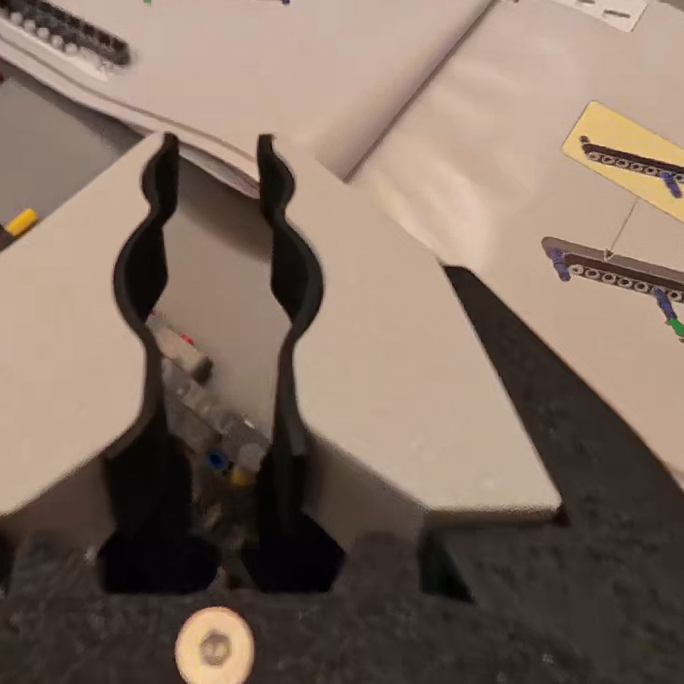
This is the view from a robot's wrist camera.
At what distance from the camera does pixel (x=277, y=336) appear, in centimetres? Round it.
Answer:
Roughly 21 cm from the viewpoint.
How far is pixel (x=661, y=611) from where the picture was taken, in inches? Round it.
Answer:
Somewhere near 3 in.
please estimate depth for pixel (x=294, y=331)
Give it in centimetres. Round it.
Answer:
About 10 cm from the camera.
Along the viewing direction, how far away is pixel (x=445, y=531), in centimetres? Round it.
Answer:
Roughly 7 cm from the viewpoint.
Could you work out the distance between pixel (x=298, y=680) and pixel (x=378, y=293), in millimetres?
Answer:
I get 51 mm.
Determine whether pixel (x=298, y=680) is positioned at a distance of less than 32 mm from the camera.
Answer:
no
